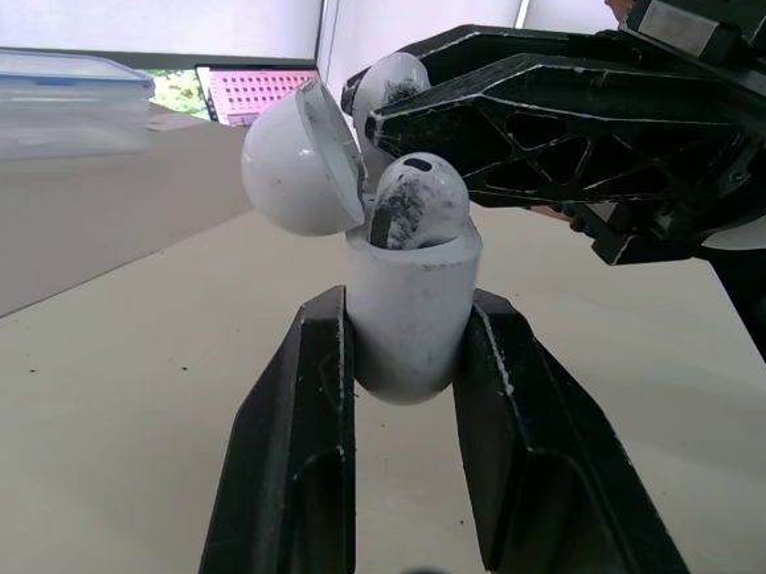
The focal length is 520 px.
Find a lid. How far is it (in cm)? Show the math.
Position in the image: (303, 164)
Endpoints: (270, 106), (333, 233)
Size in pixels = sqrt((333 - 270)^2 + (233 - 106)^2) = 142 px
Actual size ≈ 1.9 cm
Distance from the camera = focal length * actual size / size in pixels = 520 * 1.9 / 142 = 7.0 cm
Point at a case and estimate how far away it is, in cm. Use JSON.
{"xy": [413, 310], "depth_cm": 7.3}
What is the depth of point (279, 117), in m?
0.069
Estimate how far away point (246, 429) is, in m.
0.063
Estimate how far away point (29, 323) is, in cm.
24.4
